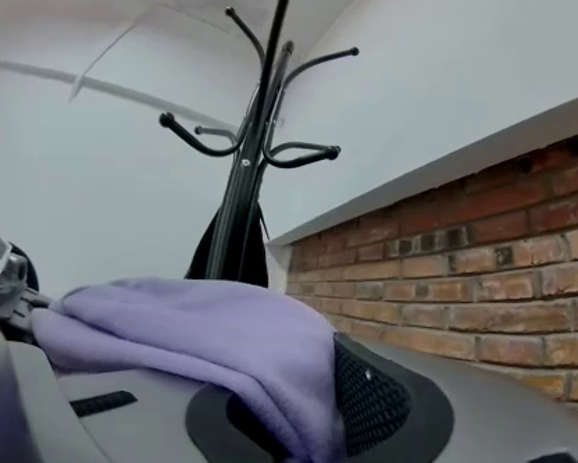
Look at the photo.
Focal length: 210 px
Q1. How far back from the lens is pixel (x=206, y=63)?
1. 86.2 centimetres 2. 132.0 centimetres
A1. 2. 132.0 centimetres

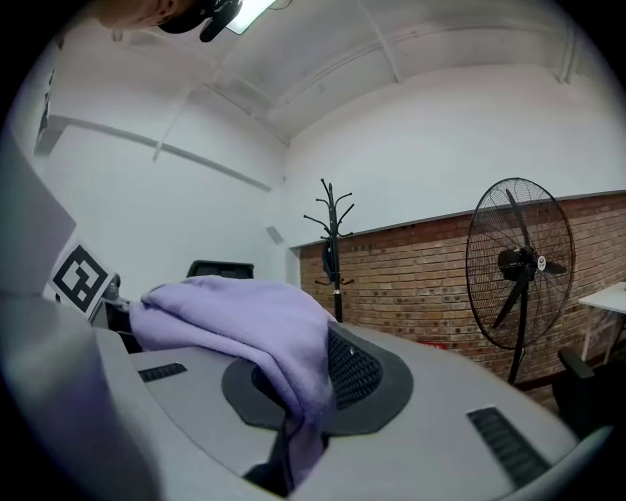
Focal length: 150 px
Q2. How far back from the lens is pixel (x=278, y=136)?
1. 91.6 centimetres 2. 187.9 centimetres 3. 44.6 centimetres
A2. 2. 187.9 centimetres

